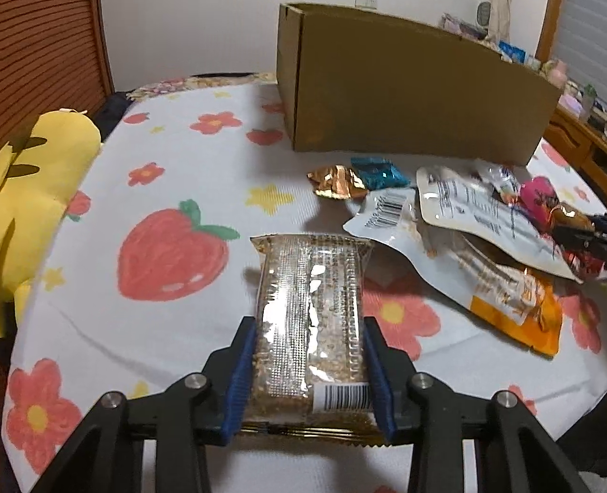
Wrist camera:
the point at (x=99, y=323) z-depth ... 12.9 cm.
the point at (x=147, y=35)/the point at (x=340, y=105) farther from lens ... The point at (x=147, y=35).
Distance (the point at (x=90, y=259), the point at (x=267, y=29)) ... 203.4 cm.
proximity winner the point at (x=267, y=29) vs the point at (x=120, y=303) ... The point at (x=120, y=303).
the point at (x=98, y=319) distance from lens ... 13.1 cm.
